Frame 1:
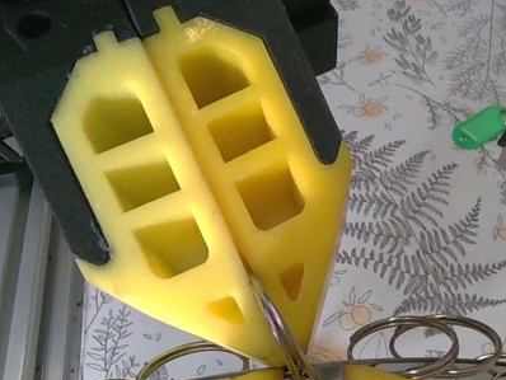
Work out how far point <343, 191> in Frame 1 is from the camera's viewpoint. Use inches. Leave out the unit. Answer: 3.6
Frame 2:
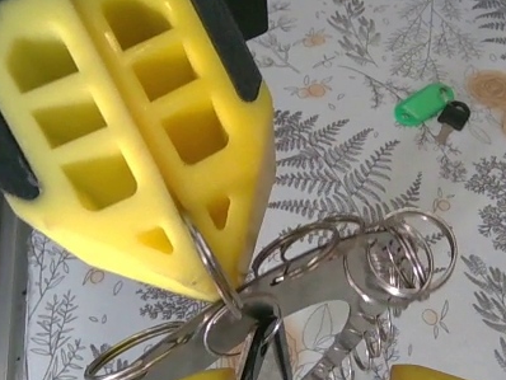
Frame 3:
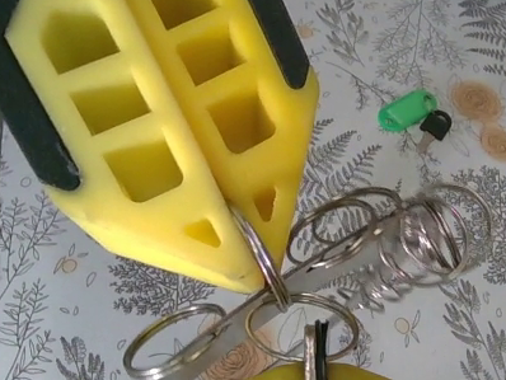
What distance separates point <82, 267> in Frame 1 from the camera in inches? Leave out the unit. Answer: 3.4
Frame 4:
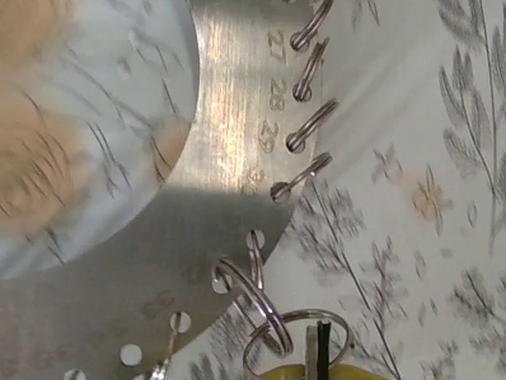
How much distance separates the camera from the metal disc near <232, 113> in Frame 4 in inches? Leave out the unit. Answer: 5.0
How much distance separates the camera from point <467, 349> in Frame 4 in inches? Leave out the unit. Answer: 5.8
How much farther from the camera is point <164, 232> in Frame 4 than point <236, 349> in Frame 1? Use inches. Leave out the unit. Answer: 1.5
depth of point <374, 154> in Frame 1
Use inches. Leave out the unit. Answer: 12.6
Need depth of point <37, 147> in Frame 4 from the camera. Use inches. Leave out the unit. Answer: 4.7
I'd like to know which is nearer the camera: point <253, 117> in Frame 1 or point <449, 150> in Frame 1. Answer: point <253, 117> in Frame 1
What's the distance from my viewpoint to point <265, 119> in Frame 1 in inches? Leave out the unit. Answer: 3.6
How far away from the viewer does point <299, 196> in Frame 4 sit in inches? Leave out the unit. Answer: 5.2
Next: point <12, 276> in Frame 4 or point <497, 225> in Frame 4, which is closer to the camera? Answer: point <12, 276> in Frame 4
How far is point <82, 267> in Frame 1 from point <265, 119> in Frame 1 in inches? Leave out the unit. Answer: 1.6
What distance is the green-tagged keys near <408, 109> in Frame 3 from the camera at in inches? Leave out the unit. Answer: 13.3
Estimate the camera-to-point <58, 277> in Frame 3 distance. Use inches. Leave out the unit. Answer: 10.6
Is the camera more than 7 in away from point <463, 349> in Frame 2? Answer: Yes
